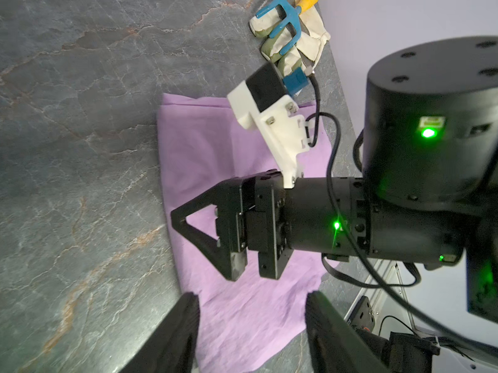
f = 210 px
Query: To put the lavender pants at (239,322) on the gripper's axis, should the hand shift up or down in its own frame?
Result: down
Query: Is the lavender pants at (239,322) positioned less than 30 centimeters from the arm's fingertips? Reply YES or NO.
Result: YES
